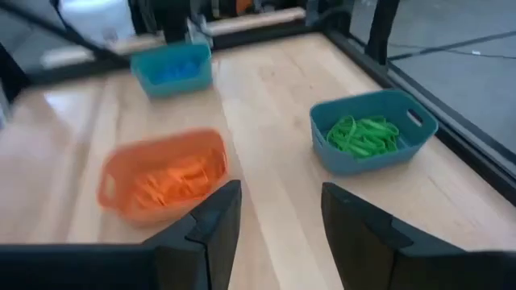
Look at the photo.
**The teal basket near (389, 103) is on the left or the right of the end effector?**
Right

**Project the fingertip-to-teal basket near (389, 103) vector onto the approach axis: how long is it, in cm?**
29.9 centimetres

**need to line the fingers up with the orange basket near (164, 173), which way, left or right?**
Left

**In the direction the gripper is pointing, how far off is the orange basket near (164, 173), in cm?**
22.5 centimetres

